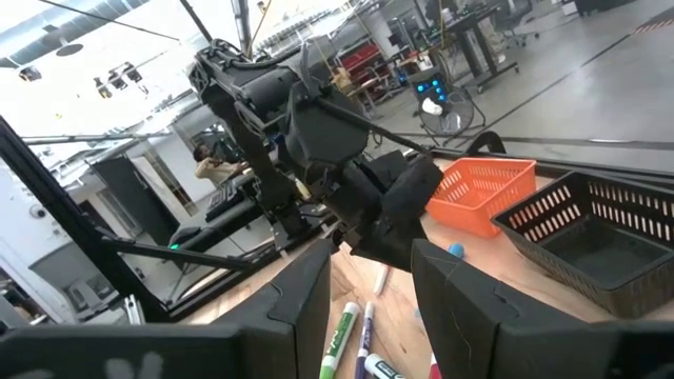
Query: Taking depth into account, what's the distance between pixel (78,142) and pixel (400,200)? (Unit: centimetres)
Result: 436.3
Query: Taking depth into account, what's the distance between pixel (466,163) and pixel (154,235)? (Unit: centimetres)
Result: 359.5
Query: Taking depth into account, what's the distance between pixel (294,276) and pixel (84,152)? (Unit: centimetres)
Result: 449.2
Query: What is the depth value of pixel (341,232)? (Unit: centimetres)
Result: 37.6
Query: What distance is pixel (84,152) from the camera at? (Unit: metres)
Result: 3.629
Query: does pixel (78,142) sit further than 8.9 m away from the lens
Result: no
